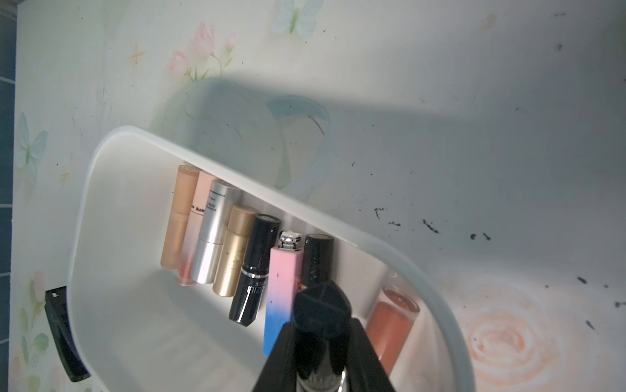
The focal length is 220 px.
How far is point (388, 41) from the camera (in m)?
0.14
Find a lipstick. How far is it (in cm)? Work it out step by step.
Location: (255, 268)
Opposite edges: (240, 323), (269, 215)
Size in the image = √((269 - 240)² + (323 - 215)²) = 112 px
Physical size ≈ 7.7 cm
Distance from the camera = focal length · physical size / size in the image = 220 · 7.7 / 112 = 15.1 cm
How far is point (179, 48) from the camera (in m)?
0.22
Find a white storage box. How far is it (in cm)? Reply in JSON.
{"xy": [157, 338], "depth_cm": 18.4}
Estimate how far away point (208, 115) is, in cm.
20.4
